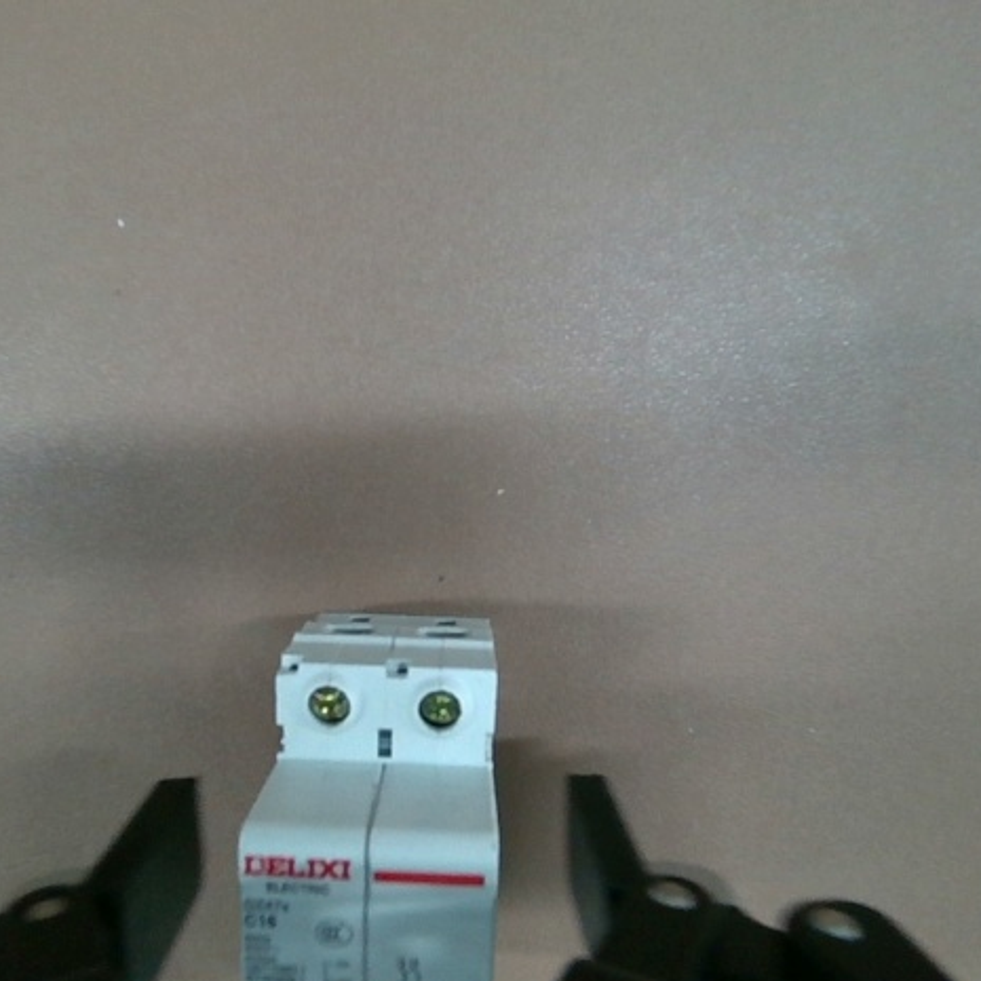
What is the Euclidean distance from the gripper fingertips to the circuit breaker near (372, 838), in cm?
5.0 cm.
